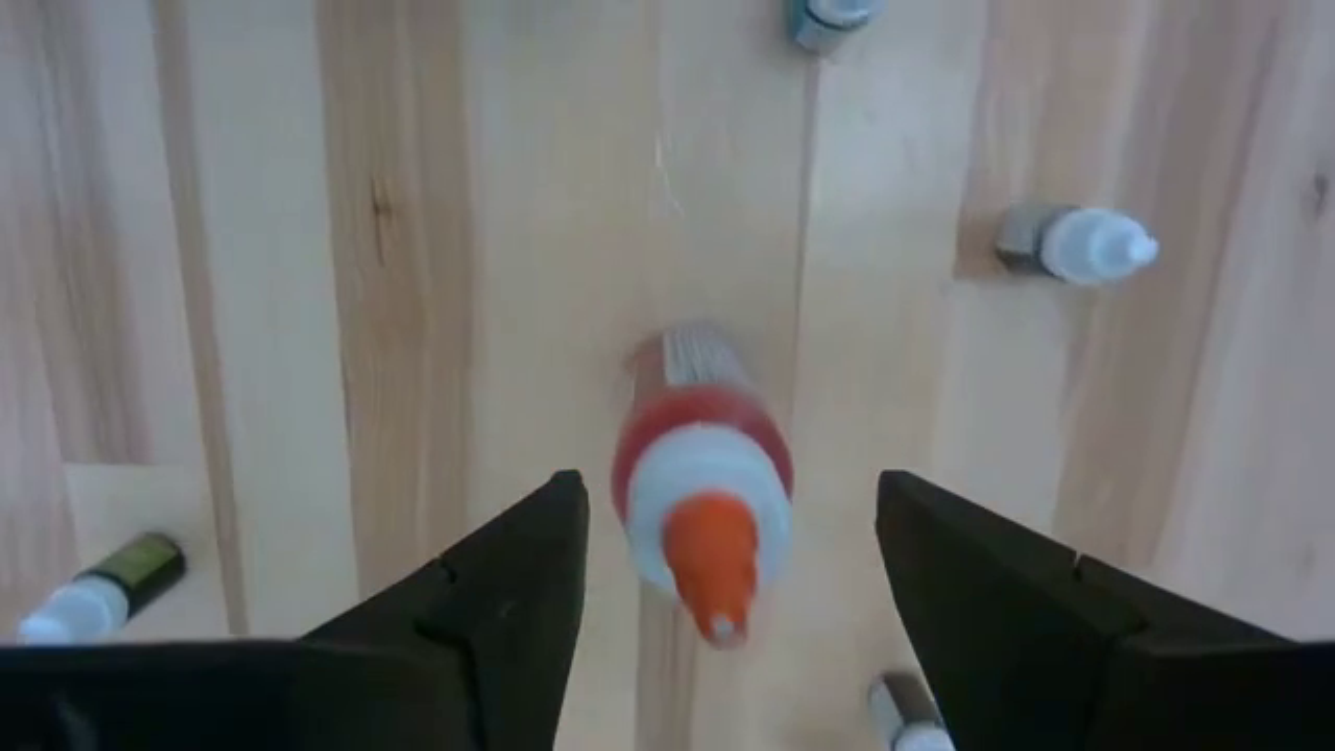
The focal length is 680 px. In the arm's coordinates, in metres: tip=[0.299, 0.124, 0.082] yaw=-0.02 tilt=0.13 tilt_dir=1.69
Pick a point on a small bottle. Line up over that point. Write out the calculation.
Small bottle: at (86, 612)
Spot straight below the gripper: (733, 494)
Gap right in the picture ≈ -0.170 m
Gap up in the picture ≈ -0.061 m
Picture right, in the arm's axes = (cos(yaw), sin(yaw)) = (cos(-0.02), sin(-0.02)) = (1.000, -0.020)
Picture up, in the arm's axes = (-sin(yaw), cos(yaw)) = (0.020, 1.000)
Move = gap right · picture right + gap up · picture up = -0.170 · (1.000, -0.020) + (-0.061) · (0.020, 1.000) = (-0.171, -0.058) m
Goal = tip + move = (0.299, 0.124) + (-0.171, -0.058) = (0.128, 0.066) m
Length of the move = √((-0.171)² + (-0.058)²) = 0.181 m
Lined up already (within 0.02 m)? 0.181 ≥ 0.02, so no
